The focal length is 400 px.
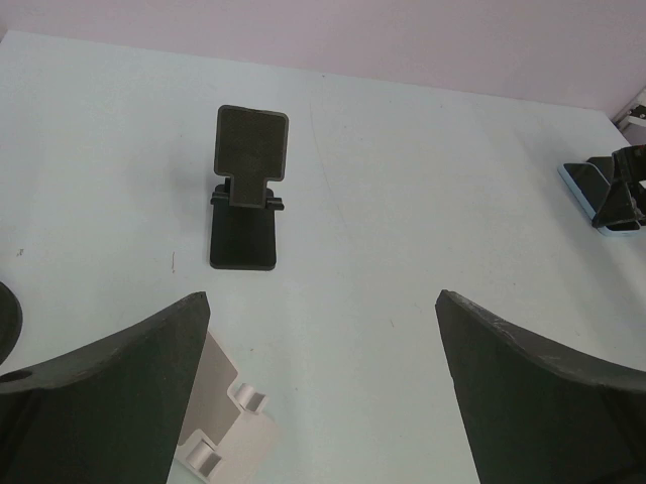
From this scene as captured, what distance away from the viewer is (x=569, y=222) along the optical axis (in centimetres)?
59.5

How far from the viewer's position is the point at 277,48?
62.4cm

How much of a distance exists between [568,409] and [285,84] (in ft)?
2.084

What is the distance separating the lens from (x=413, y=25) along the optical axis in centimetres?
62.3

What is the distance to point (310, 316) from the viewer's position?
40.8 cm

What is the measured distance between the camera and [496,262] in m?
0.512

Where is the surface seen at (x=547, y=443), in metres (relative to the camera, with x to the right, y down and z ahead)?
(0.043, 0.039, 0.077)

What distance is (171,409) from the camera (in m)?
0.115

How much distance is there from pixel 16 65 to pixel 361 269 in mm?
521

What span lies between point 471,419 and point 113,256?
381mm

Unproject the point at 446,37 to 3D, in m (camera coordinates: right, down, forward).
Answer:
(0.200, -0.345, 0.650)

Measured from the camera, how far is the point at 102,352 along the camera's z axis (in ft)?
0.292

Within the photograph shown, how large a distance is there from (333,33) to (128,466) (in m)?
0.652

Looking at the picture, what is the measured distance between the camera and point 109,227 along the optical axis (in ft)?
1.350

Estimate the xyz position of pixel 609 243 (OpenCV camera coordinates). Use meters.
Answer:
(0.426, -0.003, 0.588)

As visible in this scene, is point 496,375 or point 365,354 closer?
point 496,375

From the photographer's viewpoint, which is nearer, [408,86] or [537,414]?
[537,414]

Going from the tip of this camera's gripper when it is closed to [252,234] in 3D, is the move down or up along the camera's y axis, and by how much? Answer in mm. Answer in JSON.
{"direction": "up", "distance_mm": 30}

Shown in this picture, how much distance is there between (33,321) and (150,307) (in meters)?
0.095

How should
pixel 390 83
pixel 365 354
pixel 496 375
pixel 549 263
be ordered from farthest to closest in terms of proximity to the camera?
pixel 390 83 → pixel 549 263 → pixel 365 354 → pixel 496 375

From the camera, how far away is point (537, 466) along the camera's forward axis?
0.081 meters

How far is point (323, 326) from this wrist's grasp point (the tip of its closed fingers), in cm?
26.4

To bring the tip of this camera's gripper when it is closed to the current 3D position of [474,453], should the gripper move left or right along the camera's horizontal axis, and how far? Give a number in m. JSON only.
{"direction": "right", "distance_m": 0.045}

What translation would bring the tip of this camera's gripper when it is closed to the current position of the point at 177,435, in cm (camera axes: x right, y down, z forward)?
(-4.4, 4.0, -3.0)

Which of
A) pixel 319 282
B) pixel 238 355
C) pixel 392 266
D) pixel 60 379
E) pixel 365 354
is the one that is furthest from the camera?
pixel 392 266

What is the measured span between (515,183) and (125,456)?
65.0cm

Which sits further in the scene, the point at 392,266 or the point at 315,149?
the point at 315,149
